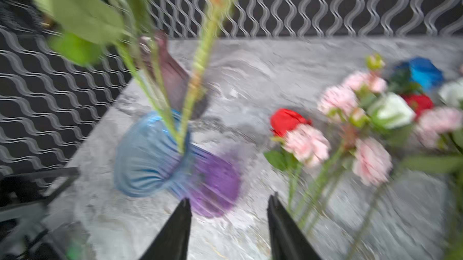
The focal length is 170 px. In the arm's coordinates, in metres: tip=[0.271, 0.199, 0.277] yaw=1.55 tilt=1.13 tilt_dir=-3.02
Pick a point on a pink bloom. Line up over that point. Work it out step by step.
Pink bloom: pixel (372, 165)
Where the gripper would land: (275, 237)
Offset right in the picture ≈ 0.166 m
Offset up in the picture ≈ 0.082 m
Picture right, in the arm's axes = (cos(yaw), sin(yaw)) = (cos(1.55), sin(1.55)) = (0.021, 1.000)
Picture up, in the arm's axes = (-sin(yaw), cos(yaw)) = (-1.000, 0.021)
Move = offset right × picture right + offset up × picture up = 0.166 × (0.021, 1.000) + 0.082 × (-1.000, 0.021) = (-0.079, 0.168) m
Goal = tip + move = (0.271, 0.199) + (-0.079, 0.168) = (0.192, 0.367) m
Distance to move = √((-0.079)² + 0.168²) = 0.186 m
Lined up before the move (within 0.02 m)? 0.186 ≥ 0.02, so no
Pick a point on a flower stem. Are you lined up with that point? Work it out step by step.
Flower stem: pixel (382, 186)
Where the gripper would land: (275, 237)
Offset right in the picture ≈ 0.191 m
Offset up in the picture ≈ 0.065 m
Picture right, in the arm's axes = (cos(yaw), sin(yaw)) = (cos(1.55), sin(1.55)) = (0.021, 1.000)
Picture up, in the arm's axes = (-sin(yaw), cos(yaw)) = (-1.000, 0.021)
Move = offset right × picture right + offset up × picture up = 0.191 × (0.021, 1.000) + 0.065 × (-1.000, 0.021) = (-0.061, 0.192) m
Goal = tip + move = (0.271, 0.199) + (-0.061, 0.192) = (0.210, 0.391) m
Distance to move = √((-0.061)² + 0.192²) = 0.201 m
Lined up (within 0.02 m)? 0.201 ≥ 0.02, so no
